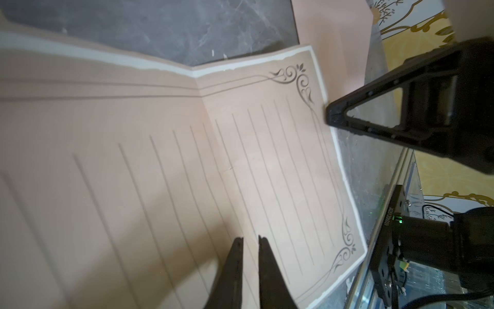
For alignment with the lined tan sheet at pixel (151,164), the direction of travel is left.
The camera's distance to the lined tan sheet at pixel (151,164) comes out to 8 cm.
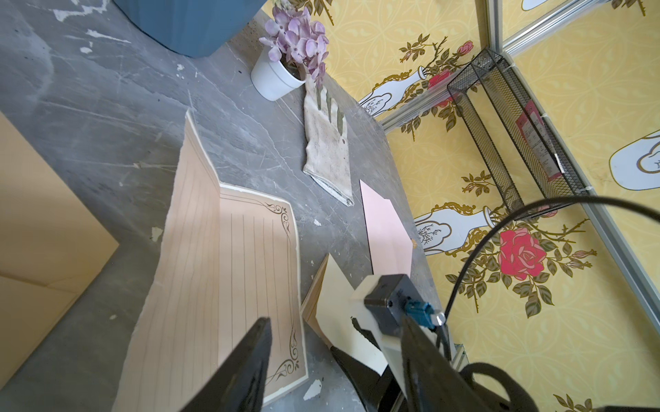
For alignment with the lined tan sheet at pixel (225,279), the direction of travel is left.
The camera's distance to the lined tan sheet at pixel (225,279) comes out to 20 cm.
